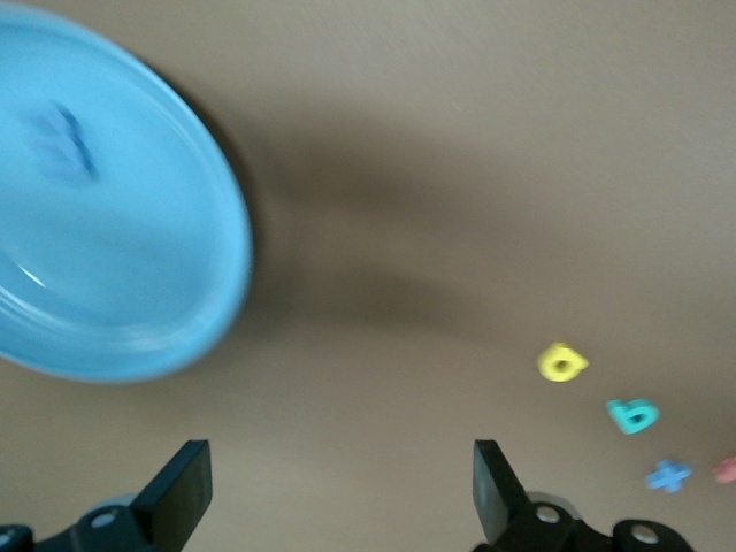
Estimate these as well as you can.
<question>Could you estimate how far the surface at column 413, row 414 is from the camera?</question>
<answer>322 mm</answer>
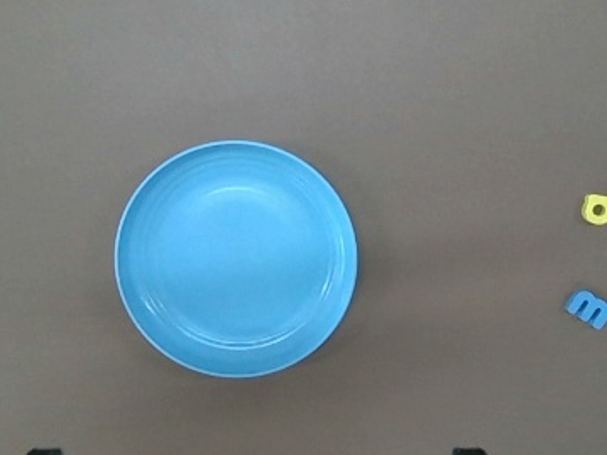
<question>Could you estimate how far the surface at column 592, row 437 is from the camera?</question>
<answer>595 mm</answer>
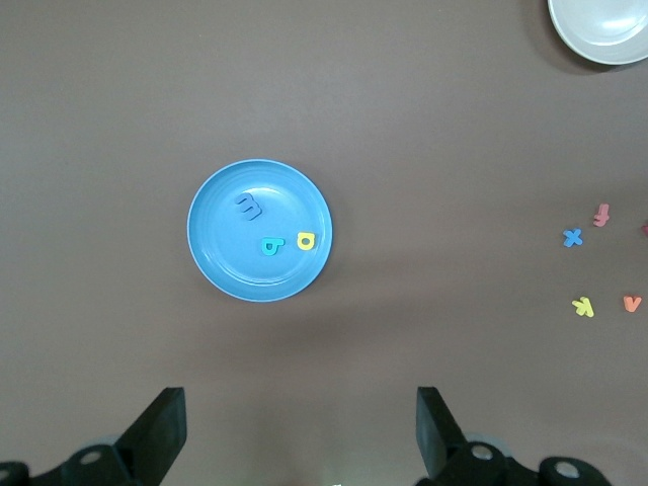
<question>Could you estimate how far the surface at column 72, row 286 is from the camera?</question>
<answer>568 mm</answer>
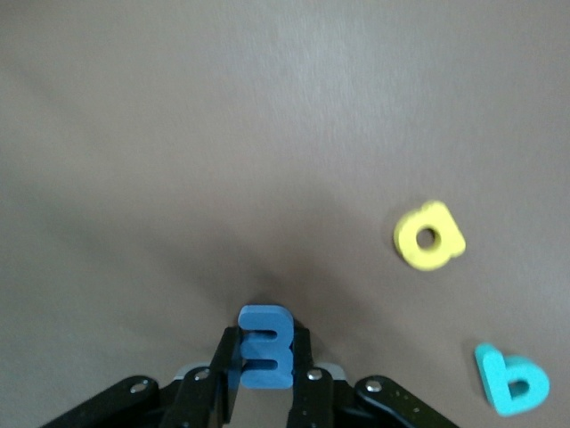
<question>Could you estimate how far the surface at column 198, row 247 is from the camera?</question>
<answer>151 mm</answer>
